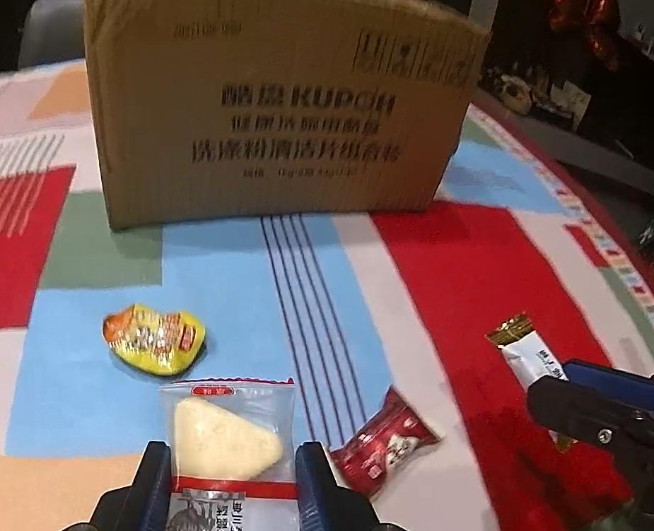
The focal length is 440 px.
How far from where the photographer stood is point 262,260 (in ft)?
0.832

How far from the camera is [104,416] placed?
15.9 cm

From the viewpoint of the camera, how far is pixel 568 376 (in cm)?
15.8

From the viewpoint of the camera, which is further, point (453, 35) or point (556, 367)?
point (453, 35)

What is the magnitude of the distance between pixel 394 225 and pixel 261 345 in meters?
0.148

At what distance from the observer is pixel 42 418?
5.88 inches

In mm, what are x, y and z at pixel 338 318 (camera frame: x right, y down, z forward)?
(6, 28, 232)

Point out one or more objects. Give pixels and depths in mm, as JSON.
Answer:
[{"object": "pale yellow wedge snack", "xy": [228, 450], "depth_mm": 108}, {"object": "cardboard box", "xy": [280, 103], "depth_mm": 228}, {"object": "red candy wrapper", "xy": [383, 450], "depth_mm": 160}, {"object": "yellow snack pouch", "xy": [155, 341], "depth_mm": 178}]

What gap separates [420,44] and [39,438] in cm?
28.1

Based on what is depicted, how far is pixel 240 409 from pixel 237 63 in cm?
16.9

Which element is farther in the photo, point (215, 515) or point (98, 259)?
point (98, 259)

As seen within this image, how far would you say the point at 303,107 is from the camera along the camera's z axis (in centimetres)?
23.5

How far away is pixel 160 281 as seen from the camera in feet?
0.737

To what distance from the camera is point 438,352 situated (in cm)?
23.1

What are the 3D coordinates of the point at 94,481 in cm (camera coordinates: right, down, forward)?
(-9.0, 8.4, 13.7)

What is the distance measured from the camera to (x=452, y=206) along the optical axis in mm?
358

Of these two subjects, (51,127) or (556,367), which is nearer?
(556,367)

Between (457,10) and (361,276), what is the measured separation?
2.945 metres
